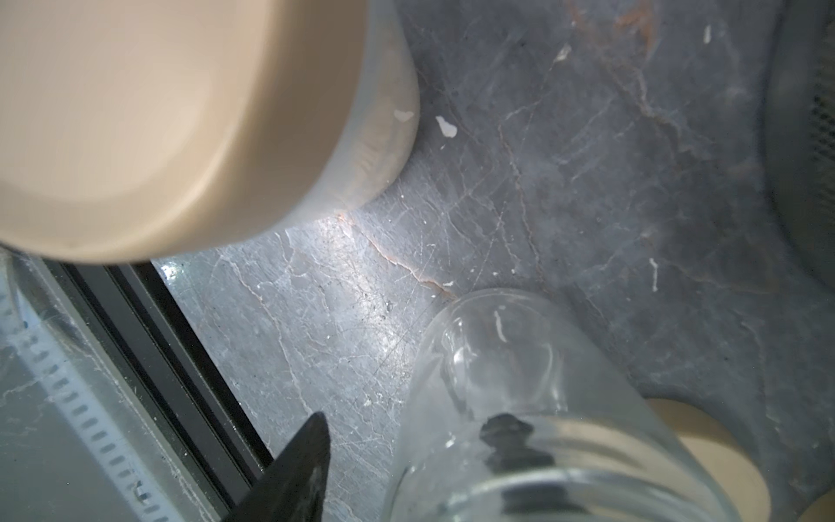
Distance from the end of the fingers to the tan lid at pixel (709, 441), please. ~5.6in
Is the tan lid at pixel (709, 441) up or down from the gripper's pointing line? down
